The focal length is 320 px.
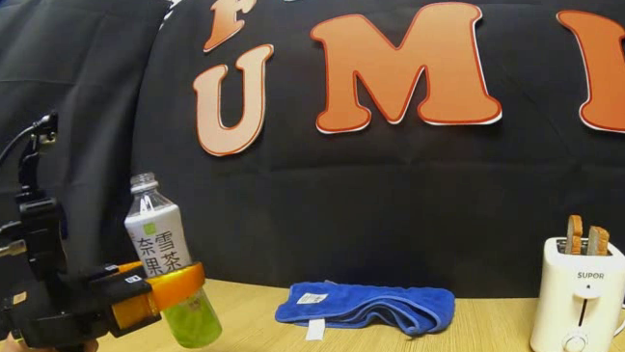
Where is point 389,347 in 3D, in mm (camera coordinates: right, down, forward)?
(108, 281, 372)

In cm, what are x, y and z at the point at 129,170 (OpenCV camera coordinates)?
(-67.1, -5.9, 99.2)

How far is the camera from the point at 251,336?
446 mm

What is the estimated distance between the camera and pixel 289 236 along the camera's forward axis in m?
0.68

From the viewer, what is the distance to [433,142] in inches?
20.44

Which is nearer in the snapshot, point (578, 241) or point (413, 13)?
point (578, 241)

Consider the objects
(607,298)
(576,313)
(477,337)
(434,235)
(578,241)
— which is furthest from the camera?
(434,235)

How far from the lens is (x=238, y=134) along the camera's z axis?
75.0 centimetres

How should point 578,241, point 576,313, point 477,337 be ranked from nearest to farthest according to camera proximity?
point 576,313
point 578,241
point 477,337

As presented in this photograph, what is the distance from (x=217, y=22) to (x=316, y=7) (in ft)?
1.28

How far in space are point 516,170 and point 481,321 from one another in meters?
0.30

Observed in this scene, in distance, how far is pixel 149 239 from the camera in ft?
0.81

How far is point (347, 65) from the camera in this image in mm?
606

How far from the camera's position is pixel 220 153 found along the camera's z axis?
0.78 m

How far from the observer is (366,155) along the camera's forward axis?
0.59 m

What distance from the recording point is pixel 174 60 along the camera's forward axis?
3.178 ft

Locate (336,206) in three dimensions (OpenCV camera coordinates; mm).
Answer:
(48, 71, 622)

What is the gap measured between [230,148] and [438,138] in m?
0.49

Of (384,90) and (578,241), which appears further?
(384,90)

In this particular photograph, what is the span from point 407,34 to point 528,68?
240 millimetres

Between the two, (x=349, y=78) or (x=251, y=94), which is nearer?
(x=349, y=78)

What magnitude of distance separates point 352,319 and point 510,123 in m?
0.47

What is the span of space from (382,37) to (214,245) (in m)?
0.71
